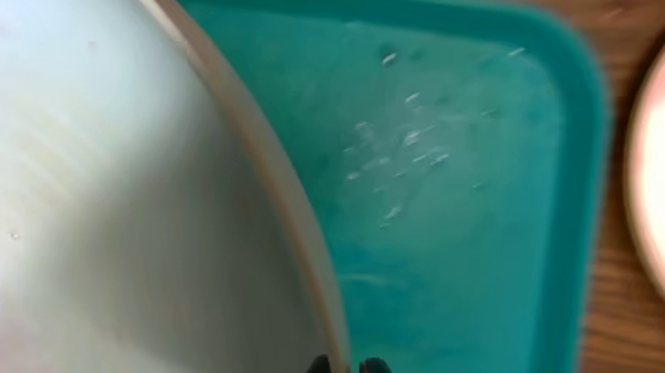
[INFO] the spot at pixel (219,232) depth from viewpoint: 10.5 centimeters
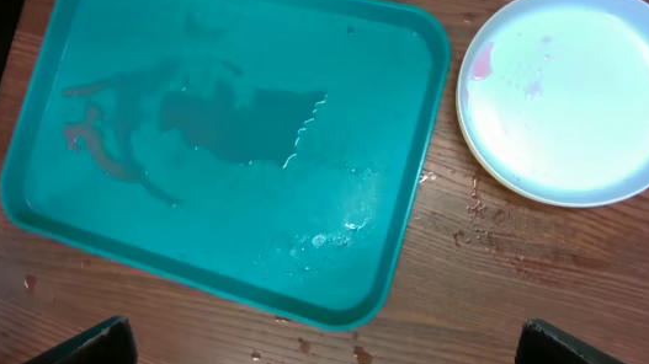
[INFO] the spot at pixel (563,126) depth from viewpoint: 34.5 centimeters
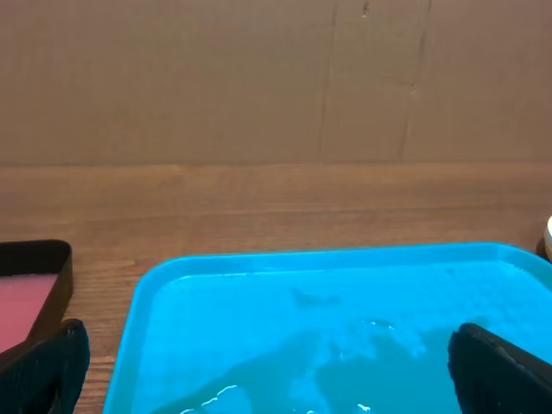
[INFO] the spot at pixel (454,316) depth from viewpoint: 33.3 centimeters
